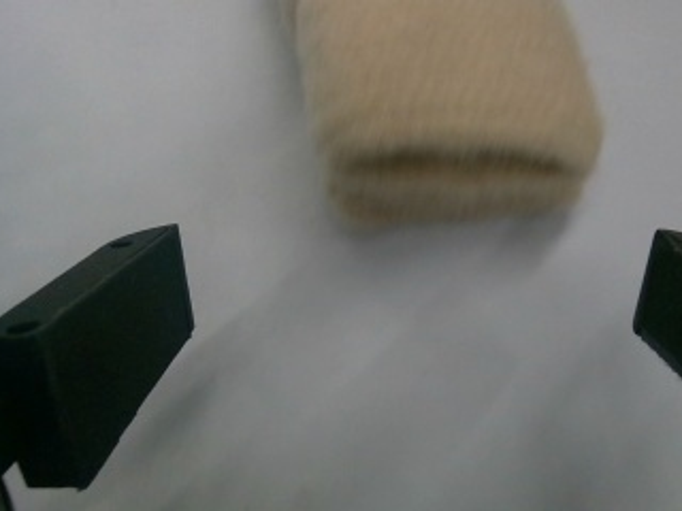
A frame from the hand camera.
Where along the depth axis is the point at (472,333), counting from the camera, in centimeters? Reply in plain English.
12.2 centimetres from the camera.

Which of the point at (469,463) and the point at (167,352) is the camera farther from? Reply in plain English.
That's the point at (469,463).

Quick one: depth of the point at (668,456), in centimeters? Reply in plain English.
Its depth is about 10.8 centimetres.

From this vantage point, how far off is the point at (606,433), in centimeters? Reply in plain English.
Roughly 11.1 centimetres.

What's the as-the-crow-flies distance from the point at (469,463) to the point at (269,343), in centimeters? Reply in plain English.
It's about 5.7 centimetres.

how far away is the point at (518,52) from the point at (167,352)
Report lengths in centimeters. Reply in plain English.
Best guess: 10.0 centimetres.

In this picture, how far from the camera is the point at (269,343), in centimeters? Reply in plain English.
12.0 centimetres.

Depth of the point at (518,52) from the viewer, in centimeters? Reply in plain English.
That's 10.6 centimetres.

